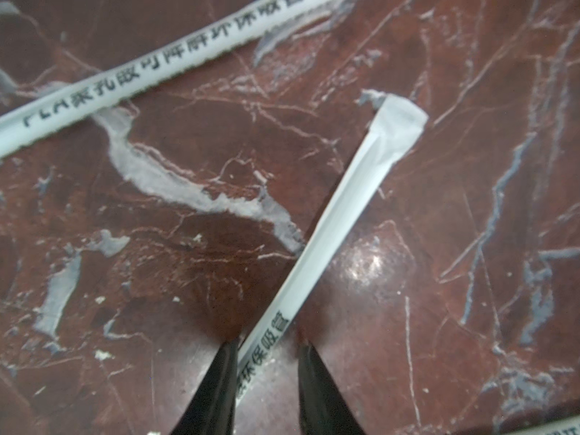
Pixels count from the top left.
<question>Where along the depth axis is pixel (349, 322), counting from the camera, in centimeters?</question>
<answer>It's about 10.1cm away.</answer>
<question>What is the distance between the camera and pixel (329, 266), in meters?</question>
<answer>Roughly 0.096m from the viewpoint.</answer>
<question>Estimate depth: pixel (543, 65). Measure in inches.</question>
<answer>Roughly 3.7in from the viewpoint.</answer>
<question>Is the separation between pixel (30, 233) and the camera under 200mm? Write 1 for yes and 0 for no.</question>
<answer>1</answer>
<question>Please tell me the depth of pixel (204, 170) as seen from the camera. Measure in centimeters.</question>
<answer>Maybe 8.3cm.</answer>
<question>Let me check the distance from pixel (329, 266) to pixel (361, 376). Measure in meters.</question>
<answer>It's about 0.048m.</answer>
